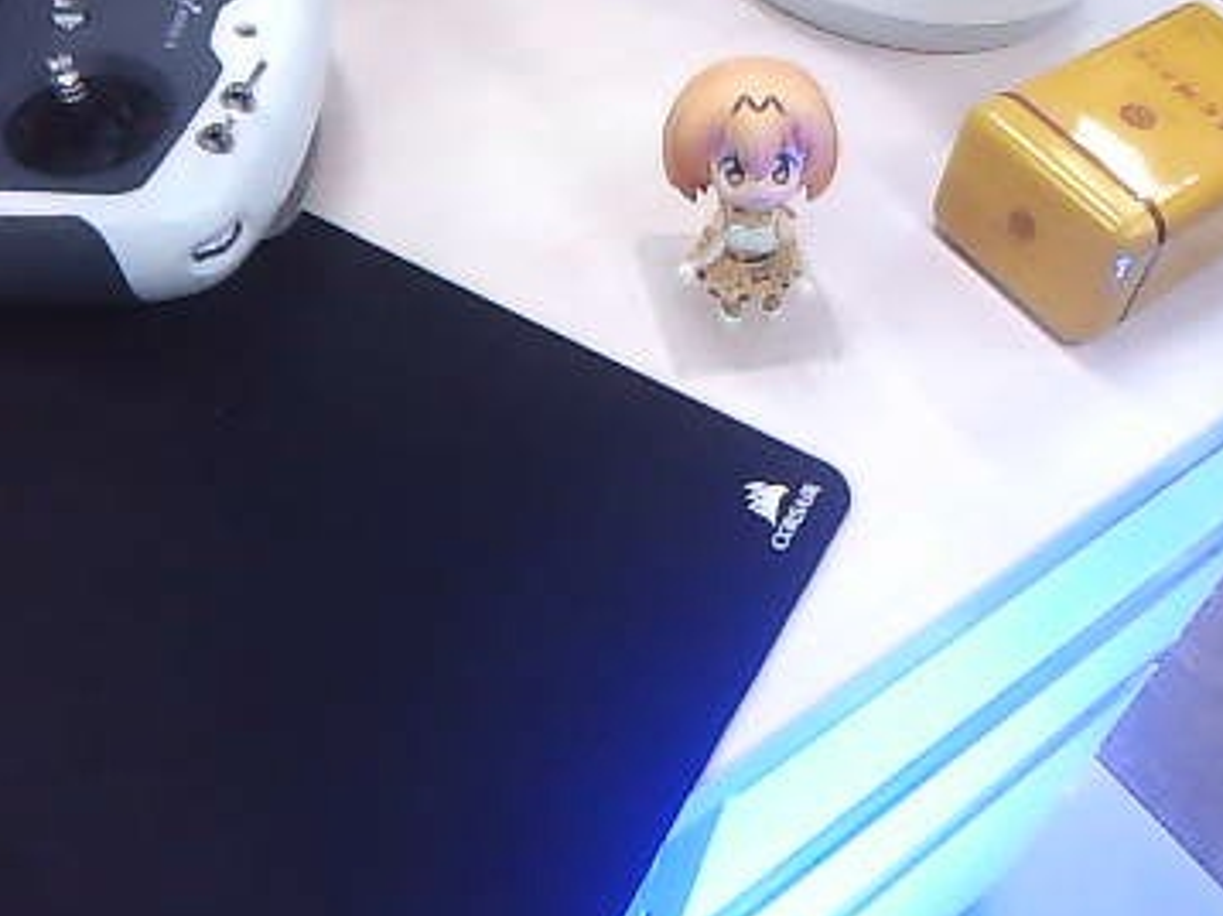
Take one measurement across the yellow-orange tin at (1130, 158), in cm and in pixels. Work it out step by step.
Actual span ≈ 9.2 cm
Edge pixels: (1066, 58), (1201, 268)
Span in pixels = √((1201 − 1066)² + (268 − 58)²) = 250 px
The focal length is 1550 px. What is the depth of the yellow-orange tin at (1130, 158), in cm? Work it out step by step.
Depth = focal length × actual span ÷ span in pixels = 1550 × 9.2 ÷ 250 = 57.0 cm
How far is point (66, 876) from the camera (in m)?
0.380
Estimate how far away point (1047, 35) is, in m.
0.684
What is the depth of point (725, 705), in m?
0.445
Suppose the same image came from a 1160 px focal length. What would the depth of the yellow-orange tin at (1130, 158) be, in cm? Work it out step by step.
Depth = focal length × actual span ÷ span in pixels = 1160 × 9.2 ÷ 250 = 42.7 cm
